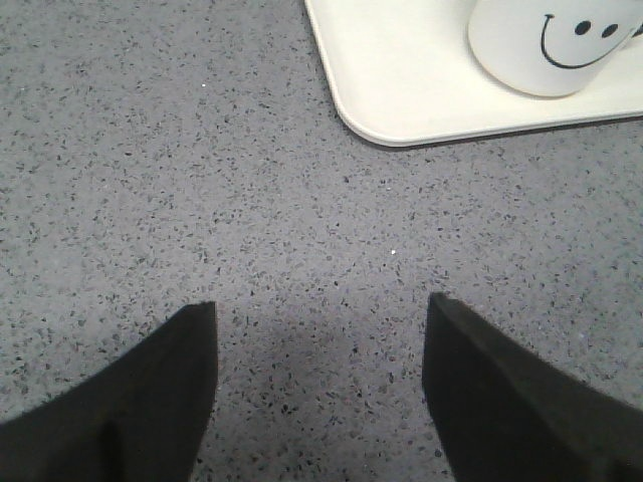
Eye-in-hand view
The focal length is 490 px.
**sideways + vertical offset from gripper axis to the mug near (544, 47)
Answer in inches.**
Shift 5.0in right and 2.5in up.

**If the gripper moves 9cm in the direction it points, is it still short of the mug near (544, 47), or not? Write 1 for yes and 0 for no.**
1

